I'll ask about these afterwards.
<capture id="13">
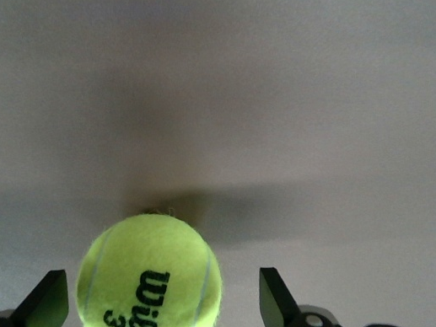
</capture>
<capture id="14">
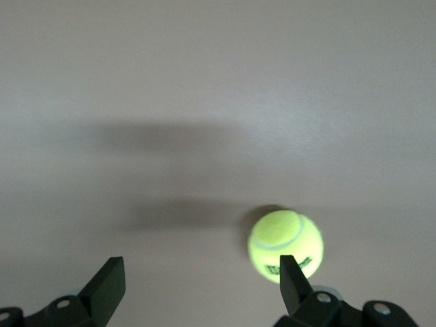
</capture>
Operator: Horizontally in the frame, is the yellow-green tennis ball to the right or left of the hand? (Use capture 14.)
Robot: right
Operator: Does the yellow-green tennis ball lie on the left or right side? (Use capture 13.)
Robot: left
